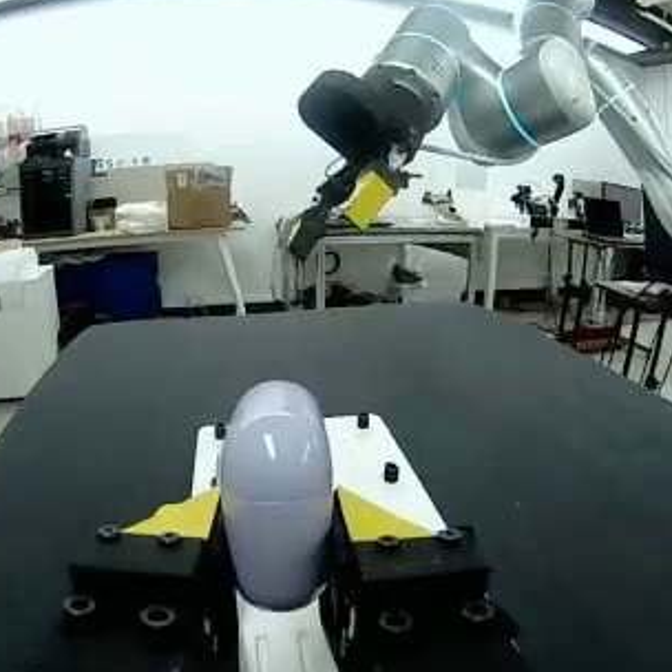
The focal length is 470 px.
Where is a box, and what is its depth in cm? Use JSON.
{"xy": [197, 189], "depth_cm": 241.6}
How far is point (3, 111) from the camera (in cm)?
260.3
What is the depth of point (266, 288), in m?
3.22
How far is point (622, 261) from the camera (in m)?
2.84
